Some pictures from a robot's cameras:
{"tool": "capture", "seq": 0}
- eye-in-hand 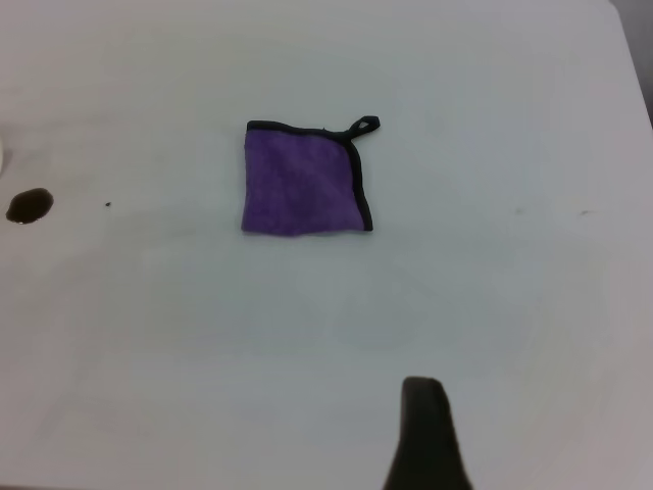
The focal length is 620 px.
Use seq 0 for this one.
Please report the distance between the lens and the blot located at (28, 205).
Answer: 562 mm
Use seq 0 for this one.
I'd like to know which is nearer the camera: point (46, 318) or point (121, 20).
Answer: point (46, 318)
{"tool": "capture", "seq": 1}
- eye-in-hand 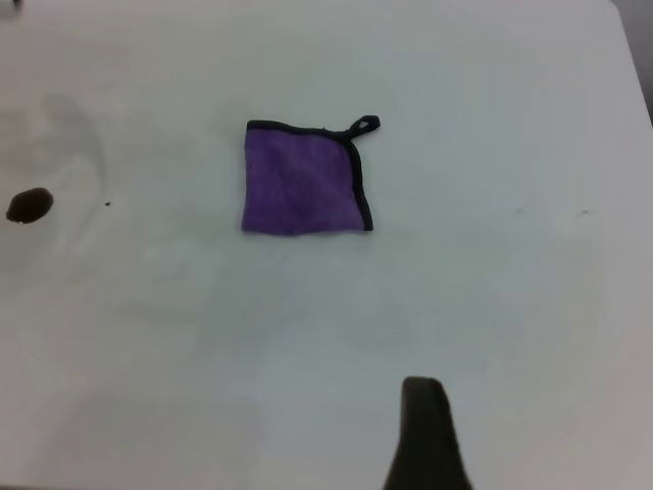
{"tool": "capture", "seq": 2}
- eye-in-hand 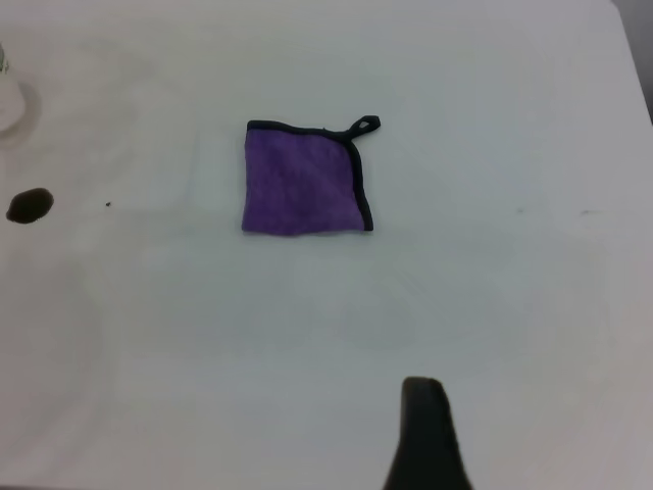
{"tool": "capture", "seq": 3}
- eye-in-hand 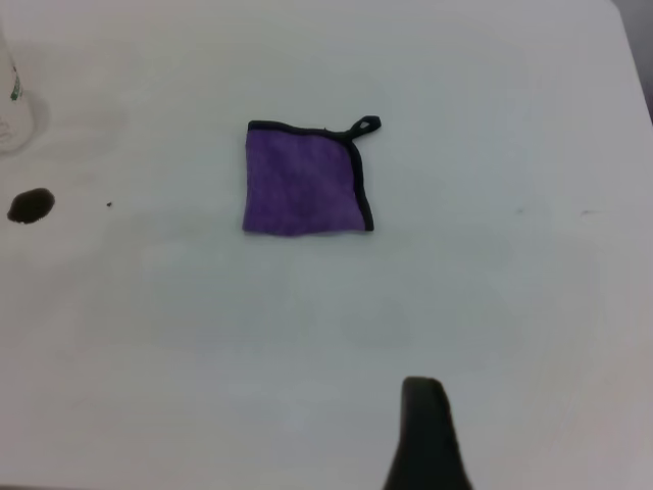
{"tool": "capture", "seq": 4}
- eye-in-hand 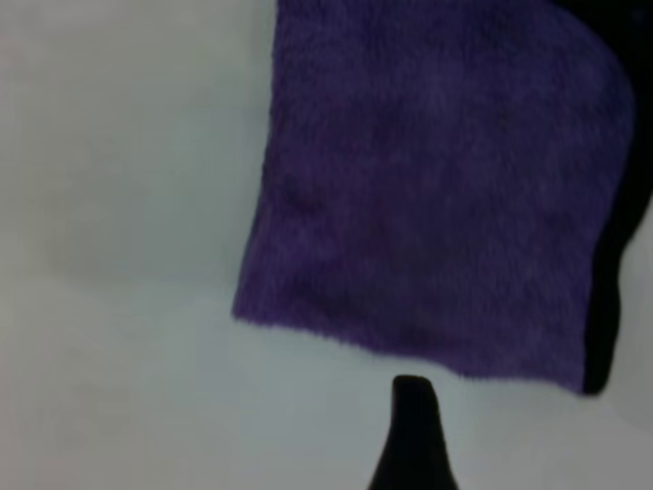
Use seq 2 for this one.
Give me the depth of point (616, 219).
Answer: 562 mm
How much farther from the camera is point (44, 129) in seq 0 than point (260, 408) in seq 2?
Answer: 138 mm
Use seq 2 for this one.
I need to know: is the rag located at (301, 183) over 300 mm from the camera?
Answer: yes
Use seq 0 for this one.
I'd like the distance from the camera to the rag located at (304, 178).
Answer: 568 mm
